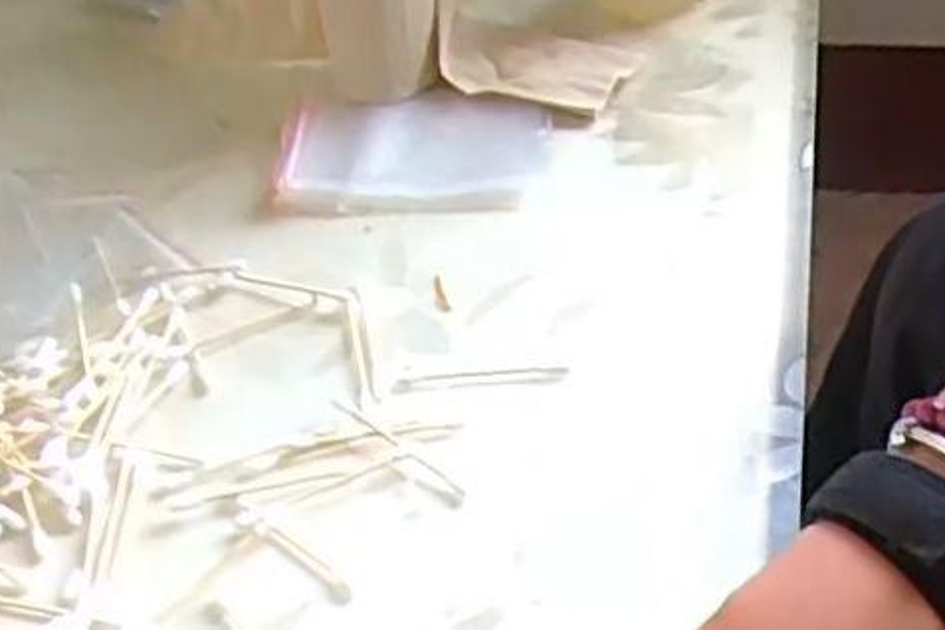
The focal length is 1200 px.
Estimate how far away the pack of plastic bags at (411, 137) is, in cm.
55.4
